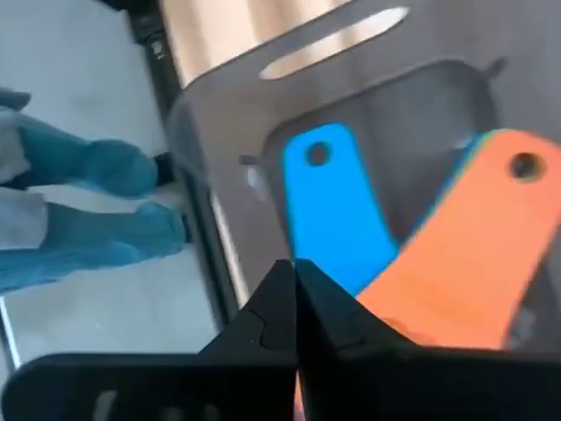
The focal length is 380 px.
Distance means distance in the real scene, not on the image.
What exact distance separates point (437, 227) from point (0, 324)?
5.699ft

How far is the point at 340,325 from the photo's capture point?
0.228 feet

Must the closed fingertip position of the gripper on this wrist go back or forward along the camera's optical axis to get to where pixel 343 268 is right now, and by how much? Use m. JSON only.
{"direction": "forward", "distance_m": 0.033}

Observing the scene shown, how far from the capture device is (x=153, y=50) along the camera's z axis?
23.8 centimetres

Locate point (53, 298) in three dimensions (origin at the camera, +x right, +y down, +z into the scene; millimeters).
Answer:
(-801, 311, 1279)

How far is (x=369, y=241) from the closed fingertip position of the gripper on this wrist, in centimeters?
4.3

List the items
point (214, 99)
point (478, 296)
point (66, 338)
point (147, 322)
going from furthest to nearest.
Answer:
point (66, 338) → point (147, 322) → point (214, 99) → point (478, 296)

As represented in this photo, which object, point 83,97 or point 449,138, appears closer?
point 449,138

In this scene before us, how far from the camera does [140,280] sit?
1154 millimetres

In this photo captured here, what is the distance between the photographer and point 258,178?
223mm

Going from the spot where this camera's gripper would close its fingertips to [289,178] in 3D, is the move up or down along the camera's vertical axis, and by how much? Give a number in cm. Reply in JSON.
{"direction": "up", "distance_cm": 3.2}

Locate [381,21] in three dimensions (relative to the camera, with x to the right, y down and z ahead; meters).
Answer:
(0.051, -0.095, 0.197)

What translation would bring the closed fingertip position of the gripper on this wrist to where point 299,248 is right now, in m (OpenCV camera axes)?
(0.005, -0.005, 0.039)

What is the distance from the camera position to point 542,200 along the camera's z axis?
0.13 meters

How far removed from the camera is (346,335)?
0.07 m

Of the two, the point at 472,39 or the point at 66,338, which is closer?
the point at 472,39

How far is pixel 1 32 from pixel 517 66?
1665mm

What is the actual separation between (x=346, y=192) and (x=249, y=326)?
87 millimetres

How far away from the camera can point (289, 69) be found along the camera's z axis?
0.21 metres

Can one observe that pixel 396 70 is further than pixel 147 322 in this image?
No

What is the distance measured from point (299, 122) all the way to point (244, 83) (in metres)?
0.04

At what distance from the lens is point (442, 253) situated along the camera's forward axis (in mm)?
132

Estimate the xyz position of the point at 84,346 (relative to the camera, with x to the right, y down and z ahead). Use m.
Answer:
(-0.669, 0.466, 1.247)

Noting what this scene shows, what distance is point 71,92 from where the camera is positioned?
3.938 feet

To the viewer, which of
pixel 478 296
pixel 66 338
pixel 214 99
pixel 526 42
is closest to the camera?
pixel 478 296

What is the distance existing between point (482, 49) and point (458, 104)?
1.03 inches

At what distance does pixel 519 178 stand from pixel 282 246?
123 millimetres
